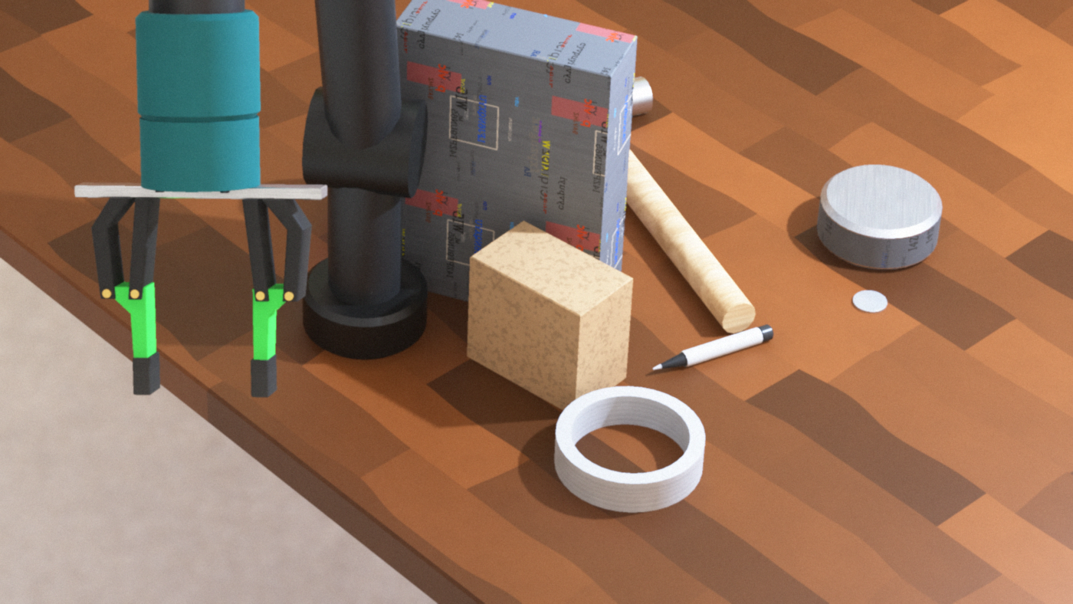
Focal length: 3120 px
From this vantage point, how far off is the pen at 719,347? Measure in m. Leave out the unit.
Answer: 2.07
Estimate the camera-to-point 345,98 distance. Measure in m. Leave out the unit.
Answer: 1.94
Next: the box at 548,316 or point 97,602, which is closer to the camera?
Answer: box at 548,316
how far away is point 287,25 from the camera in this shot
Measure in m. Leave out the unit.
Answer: 2.38
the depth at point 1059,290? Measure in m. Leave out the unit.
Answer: 2.15
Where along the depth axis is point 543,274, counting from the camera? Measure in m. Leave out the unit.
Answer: 2.01
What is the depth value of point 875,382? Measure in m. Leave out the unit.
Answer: 2.07
